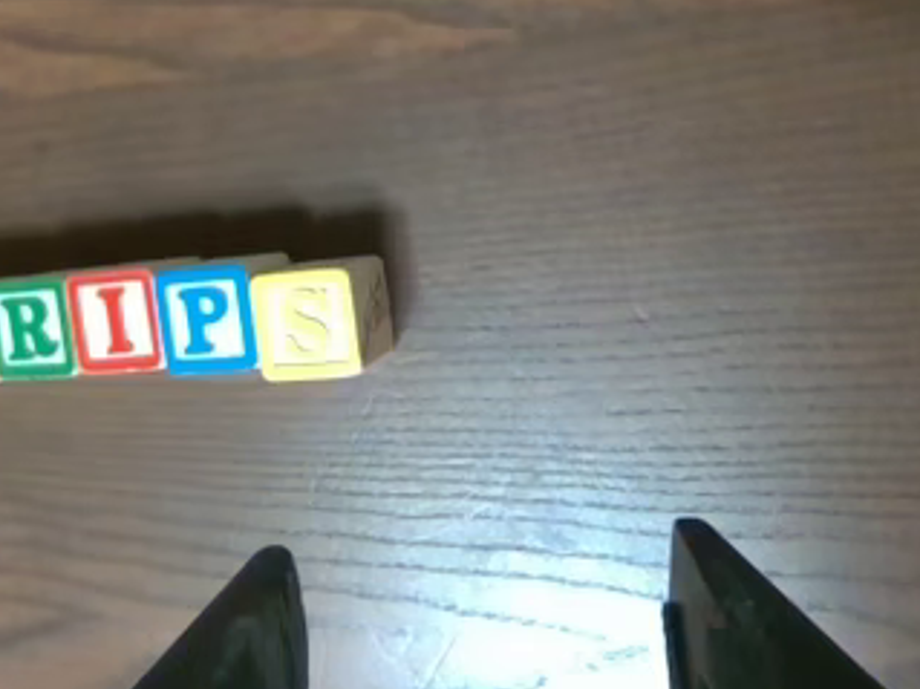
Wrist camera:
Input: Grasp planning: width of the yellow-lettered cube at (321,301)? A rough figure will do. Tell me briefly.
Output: 4 cm
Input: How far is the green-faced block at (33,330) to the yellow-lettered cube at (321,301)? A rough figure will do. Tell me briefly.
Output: 10 cm or so.
